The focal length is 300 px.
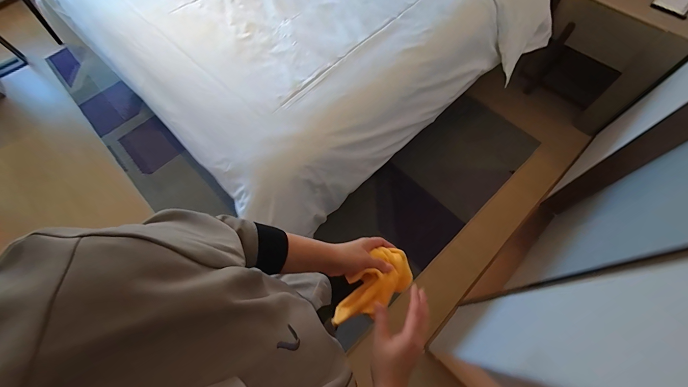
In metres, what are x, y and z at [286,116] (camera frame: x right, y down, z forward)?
(-0.177, -0.237, 0.922)

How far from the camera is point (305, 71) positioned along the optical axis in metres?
1.008

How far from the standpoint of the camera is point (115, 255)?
0.598 ft

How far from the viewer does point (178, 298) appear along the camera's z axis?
7.49 inches

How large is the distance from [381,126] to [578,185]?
0.858 meters

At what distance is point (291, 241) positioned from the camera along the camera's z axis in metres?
0.459

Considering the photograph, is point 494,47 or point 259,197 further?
point 494,47

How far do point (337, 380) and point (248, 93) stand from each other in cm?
93.4

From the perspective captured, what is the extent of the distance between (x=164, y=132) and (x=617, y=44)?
234.4cm

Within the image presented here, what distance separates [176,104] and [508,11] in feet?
4.368

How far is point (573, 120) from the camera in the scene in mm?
1564

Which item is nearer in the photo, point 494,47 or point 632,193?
point 632,193

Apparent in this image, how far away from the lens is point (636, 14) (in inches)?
47.07

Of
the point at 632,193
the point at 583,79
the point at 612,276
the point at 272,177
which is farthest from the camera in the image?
the point at 583,79

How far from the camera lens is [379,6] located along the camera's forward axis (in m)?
1.114

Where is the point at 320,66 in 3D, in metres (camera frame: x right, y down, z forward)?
(-0.079, -0.433, 1.018)

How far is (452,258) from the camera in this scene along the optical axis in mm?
1437

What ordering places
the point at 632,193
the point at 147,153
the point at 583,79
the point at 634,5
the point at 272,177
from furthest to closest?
1. the point at 147,153
2. the point at 583,79
3. the point at 634,5
4. the point at 632,193
5. the point at 272,177

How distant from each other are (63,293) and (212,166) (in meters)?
0.896

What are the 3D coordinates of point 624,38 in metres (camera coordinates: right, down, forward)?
(1.181, -0.653, 1.253)

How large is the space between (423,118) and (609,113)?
999mm

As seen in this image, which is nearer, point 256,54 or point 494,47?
point 256,54

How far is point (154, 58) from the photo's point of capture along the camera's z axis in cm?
112.1
